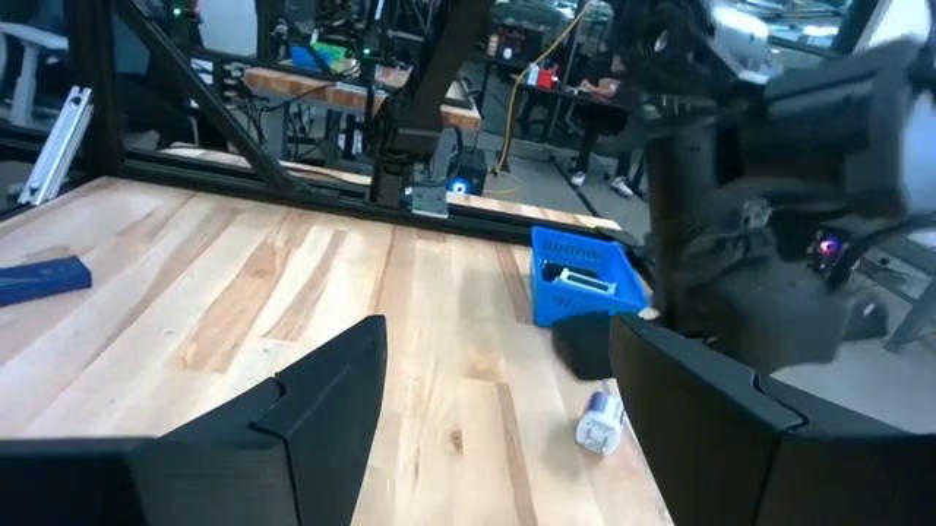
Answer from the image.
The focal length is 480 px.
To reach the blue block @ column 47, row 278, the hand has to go left.
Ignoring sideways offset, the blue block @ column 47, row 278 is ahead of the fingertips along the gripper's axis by 25 centimeters.
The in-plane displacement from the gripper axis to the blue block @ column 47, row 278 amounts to 35 centimeters left and 9 centimeters down.
